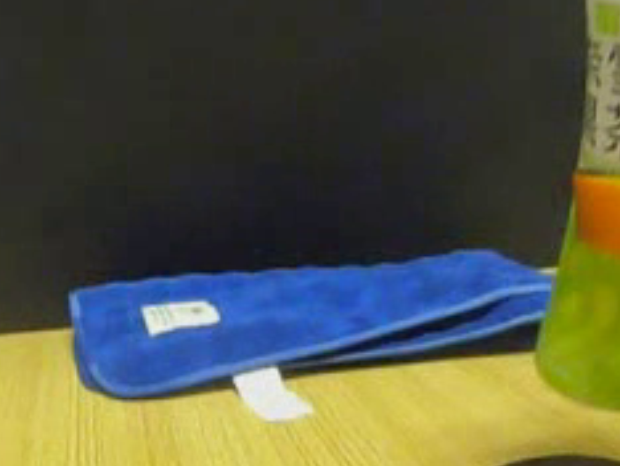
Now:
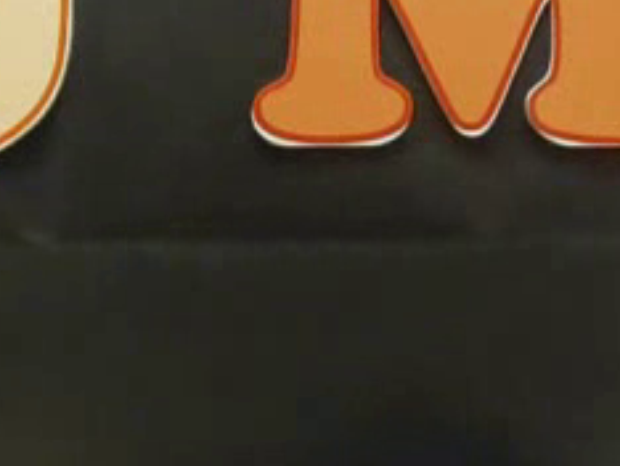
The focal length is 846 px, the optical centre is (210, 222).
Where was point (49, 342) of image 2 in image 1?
out of view
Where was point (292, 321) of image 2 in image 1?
[178, 31]
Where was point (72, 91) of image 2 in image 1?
out of view
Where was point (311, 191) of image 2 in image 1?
out of view
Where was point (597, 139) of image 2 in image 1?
out of view
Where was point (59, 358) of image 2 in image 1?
out of view
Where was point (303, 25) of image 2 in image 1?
out of view
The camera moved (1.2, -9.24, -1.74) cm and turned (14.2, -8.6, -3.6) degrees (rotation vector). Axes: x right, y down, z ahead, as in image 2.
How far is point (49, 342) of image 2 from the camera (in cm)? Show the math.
In image 1: out of view, so can't triangulate
Estimated depth ≈ 67.6 cm
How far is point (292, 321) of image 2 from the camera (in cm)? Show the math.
In image 1: (178, 31)
Lens distortion: too large to triangulate
Estimated depth ≈ 65.4 cm
